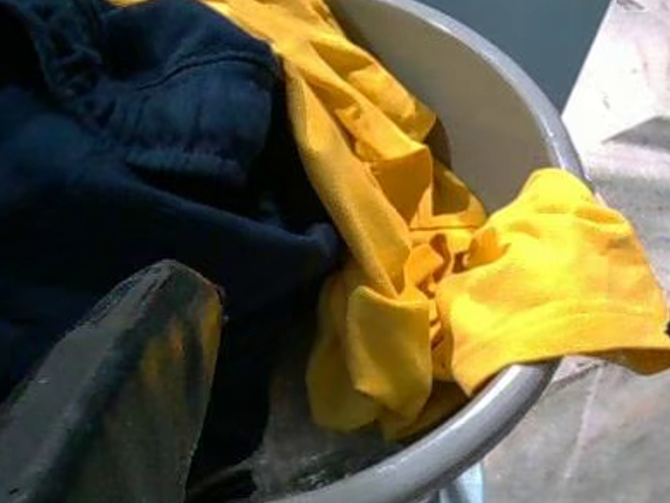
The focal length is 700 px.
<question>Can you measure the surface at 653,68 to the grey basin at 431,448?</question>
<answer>47.2 inches.</answer>
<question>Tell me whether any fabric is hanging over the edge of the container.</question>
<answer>Yes, some is.</answer>
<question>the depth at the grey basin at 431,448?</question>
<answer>8.9 inches.</answer>
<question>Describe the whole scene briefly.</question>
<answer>A grey basin holds a pile of crumpled fabric, some dark navy and some bright yellow, with part of the yellow cloth draped over the rim. Strong light falls on the yellow cloth and the pale ground outside. A dark, scuffed gripper finger reaches in from the lower left.</answer>
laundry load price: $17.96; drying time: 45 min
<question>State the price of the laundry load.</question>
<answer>$17.96</answer>
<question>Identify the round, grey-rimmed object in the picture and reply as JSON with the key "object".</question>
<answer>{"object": "basin"}</answer>
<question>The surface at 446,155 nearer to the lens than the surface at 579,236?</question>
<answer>No.</answer>
